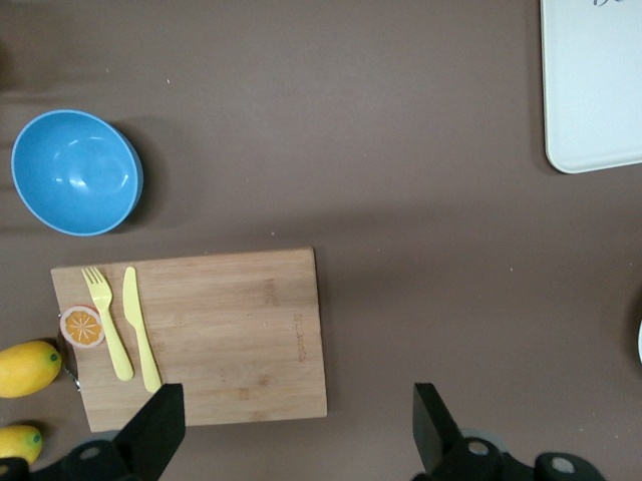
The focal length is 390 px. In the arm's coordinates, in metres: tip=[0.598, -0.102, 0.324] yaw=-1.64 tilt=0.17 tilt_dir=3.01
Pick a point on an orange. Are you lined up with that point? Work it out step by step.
Orange: pixel (81, 326)
Going straight down, the gripper lands at: (318, 226)
Offset right in the image ≈ -0.305 m
Offset up in the image ≈ -0.119 m
Image right, in the arm's axes = (cos(yaw), sin(yaw)) = (cos(-1.64), sin(-1.64)) = (-0.069, -0.998)
Image up, in the arm's axes = (-sin(yaw), cos(yaw)) = (0.998, -0.069)
Move = offset right × image right + offset up × image up = -0.305 × (-0.069, -0.998) + (-0.119) × (0.998, -0.069) = (-0.098, 0.313) m
Goal = tip + move = (0.598, -0.102) + (-0.098, 0.313) = (0.500, 0.211) m
Distance to move = √((-0.098)² + 0.313²) = 0.328 m
Lined up (within 0.02 m)? 0.328 ≥ 0.02, so no
